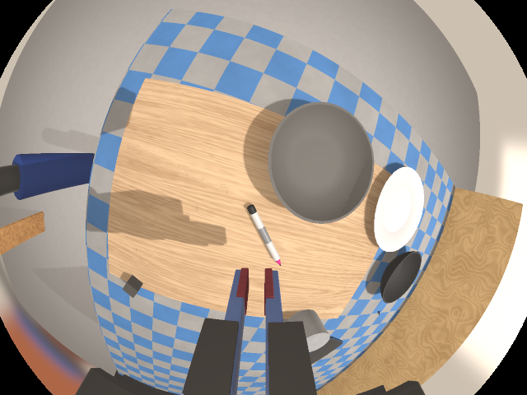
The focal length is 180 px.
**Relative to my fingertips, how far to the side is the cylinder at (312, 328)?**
7.8 cm right or so.

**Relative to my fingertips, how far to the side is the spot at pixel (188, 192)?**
7.7 cm left or so.

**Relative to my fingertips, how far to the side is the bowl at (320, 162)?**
7.3 cm right or so.

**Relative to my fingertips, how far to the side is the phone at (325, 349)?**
14.6 cm right or so.

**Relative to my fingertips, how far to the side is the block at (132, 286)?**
17.0 cm left or so.

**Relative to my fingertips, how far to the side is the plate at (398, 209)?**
23.3 cm right or so.

